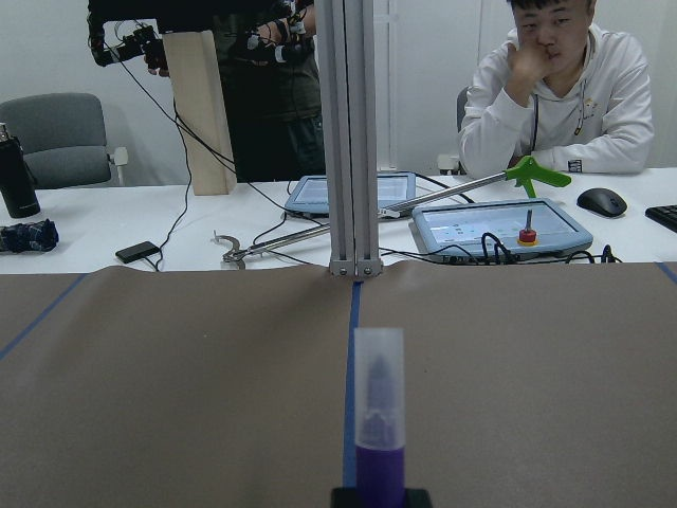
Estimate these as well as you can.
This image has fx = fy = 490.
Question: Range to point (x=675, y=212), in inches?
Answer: About 39.6 inches.

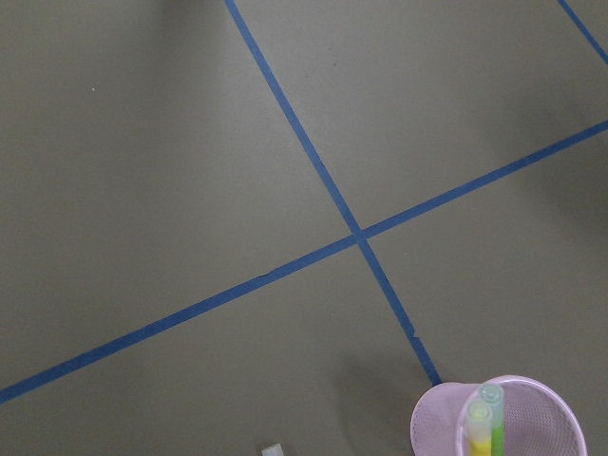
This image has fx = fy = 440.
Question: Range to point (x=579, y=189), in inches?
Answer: About 18.6 inches.

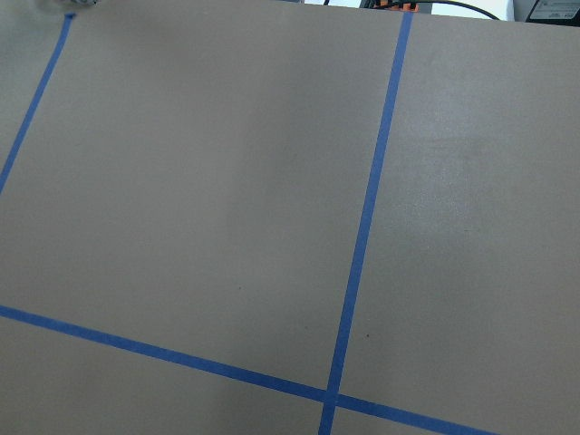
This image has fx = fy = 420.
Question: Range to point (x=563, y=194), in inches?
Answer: About 14.9 inches.

